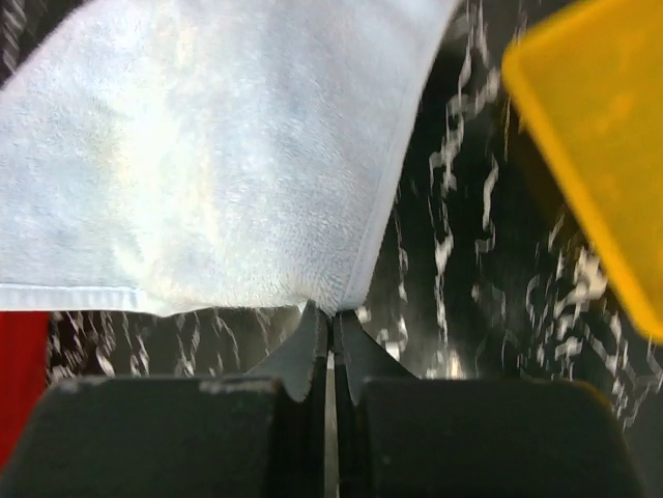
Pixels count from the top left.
The estimated depth of the surface at x=230, y=145 from the camera is 15.6 cm.
The segment joining the surface at x=410, y=399 and the surface at x=230, y=145 has a length of 14.2 cm.
The picture puts the surface at x=154, y=64 at a depth of 17.7 cm.
The distance from the surface at x=162, y=335 to the surface at x=301, y=405 is 49.3 cm.
From the lens, the surface at x=422, y=105 is about 39.0 cm away.
